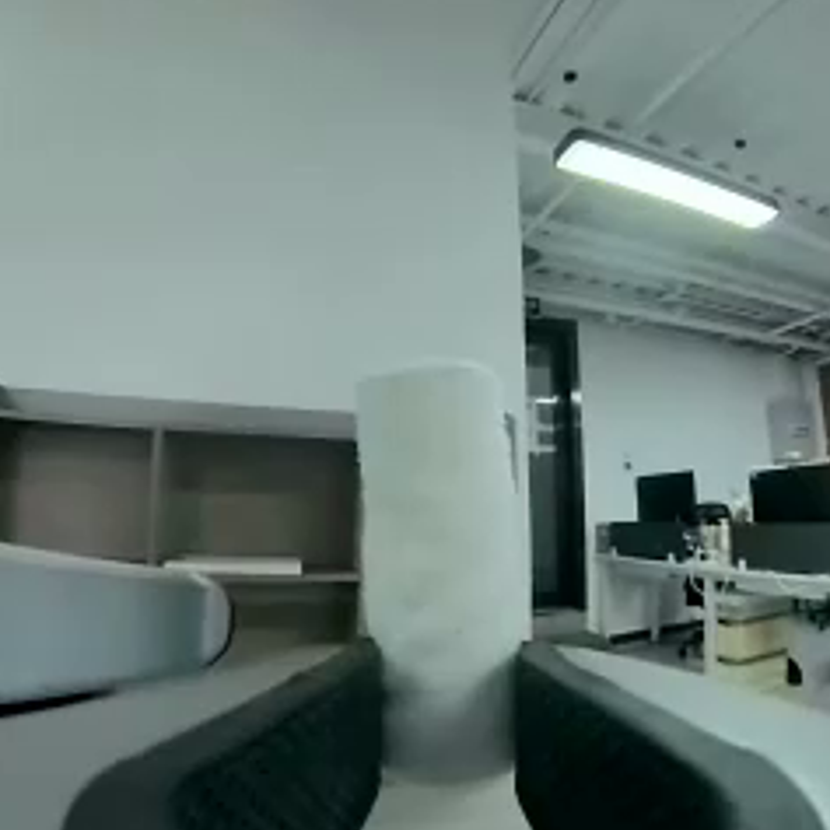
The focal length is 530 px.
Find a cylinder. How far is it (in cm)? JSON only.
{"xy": [439, 523], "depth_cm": 10.2}
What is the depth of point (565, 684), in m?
0.089
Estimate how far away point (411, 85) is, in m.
1.138
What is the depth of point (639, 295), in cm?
427.2
